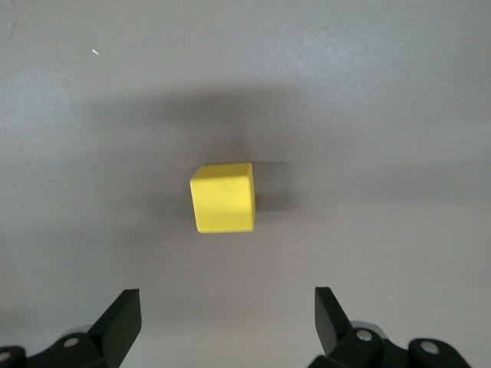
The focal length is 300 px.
In the wrist camera's image, what's the vertical gap between the block at (224, 198) and the gripper's pointing direction? [cm]
up 3.9
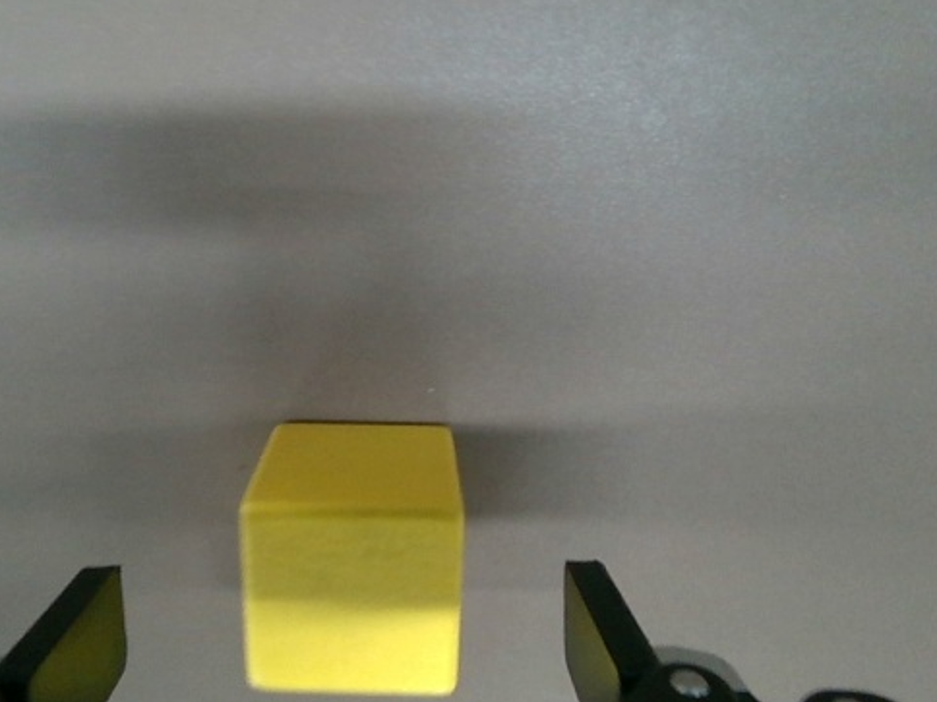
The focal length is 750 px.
In the wrist camera's image, what's the vertical gap between the cube at (351, 557) and the gripper's pointing direction? [cm]
up 0.2
